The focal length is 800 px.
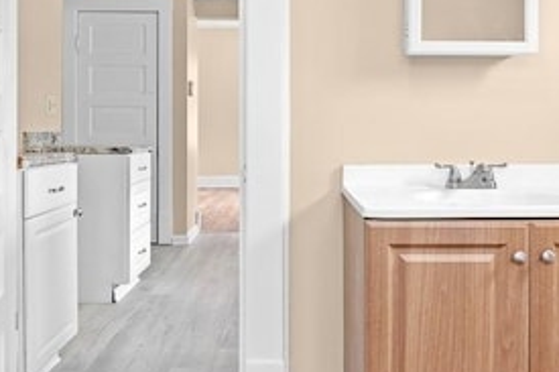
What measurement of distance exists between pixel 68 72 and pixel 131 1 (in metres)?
0.80

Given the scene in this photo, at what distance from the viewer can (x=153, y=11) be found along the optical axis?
22.2 ft

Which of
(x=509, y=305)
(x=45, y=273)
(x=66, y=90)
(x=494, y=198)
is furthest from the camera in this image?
(x=66, y=90)

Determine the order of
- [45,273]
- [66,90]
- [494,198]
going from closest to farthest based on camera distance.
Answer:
[494,198] → [45,273] → [66,90]

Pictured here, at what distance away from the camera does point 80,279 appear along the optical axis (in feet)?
15.5

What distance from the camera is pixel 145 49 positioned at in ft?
22.3

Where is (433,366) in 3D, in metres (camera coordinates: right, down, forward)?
(0.35, 0.41, 1.85)

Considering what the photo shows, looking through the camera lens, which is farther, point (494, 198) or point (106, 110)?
point (106, 110)

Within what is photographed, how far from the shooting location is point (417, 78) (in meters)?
2.49

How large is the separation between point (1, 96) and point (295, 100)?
2.89 ft

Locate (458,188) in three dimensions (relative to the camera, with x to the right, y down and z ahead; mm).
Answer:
(526, 4, 2370)

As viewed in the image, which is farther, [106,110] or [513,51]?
[106,110]

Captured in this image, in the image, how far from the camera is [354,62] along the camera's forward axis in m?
2.49

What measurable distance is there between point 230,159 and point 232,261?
4738 mm

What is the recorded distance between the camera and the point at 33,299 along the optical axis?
315 centimetres

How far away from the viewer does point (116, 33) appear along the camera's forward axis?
6784mm

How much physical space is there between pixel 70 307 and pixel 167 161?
3.19 meters

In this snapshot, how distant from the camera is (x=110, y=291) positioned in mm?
4710

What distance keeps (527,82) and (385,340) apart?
3.51 ft

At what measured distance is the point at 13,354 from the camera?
2.55 m

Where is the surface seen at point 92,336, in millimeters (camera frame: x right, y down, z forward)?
(-899, 720, 3905)

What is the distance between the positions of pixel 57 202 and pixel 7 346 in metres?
1.17

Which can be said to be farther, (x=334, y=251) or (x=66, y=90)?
(x=66, y=90)
